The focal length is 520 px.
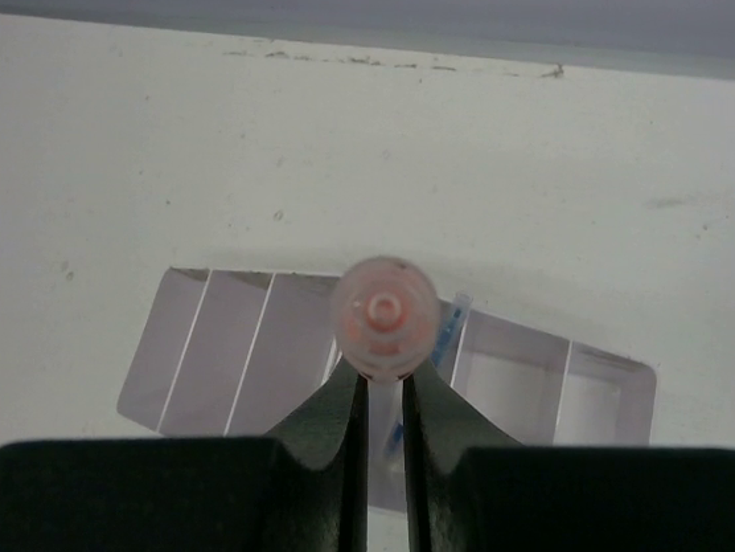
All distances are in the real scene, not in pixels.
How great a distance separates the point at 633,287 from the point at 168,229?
0.349 meters

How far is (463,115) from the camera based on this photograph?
39.8 cm

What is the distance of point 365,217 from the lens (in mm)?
389

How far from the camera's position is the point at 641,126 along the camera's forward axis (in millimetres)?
366

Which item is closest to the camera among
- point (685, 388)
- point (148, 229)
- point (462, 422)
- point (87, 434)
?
point (462, 422)

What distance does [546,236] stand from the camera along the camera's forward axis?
35.7 centimetres

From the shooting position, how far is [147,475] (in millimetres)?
34

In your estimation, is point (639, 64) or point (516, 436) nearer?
point (516, 436)

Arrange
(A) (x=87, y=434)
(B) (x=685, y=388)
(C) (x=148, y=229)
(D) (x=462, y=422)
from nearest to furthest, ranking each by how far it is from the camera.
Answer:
1. (D) (x=462, y=422)
2. (B) (x=685, y=388)
3. (A) (x=87, y=434)
4. (C) (x=148, y=229)

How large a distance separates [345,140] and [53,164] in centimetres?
26.5

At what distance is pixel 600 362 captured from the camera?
0.271 metres

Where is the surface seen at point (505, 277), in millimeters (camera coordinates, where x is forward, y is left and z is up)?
(354, -95, -1)

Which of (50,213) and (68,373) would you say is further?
(50,213)

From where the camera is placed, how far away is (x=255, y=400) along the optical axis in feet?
0.804

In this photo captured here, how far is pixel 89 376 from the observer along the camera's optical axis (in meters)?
0.398

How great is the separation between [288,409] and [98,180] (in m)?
0.321

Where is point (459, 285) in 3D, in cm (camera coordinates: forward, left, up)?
(35.9, -6.4, -0.6)

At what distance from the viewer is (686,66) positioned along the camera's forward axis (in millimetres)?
378

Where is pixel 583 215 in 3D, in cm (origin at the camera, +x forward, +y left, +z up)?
(35.6, -15.1, 4.3)

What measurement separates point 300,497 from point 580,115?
0.395m

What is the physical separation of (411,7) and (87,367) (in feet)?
1.239

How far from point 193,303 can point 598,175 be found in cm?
28.7

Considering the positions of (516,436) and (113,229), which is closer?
(516,436)
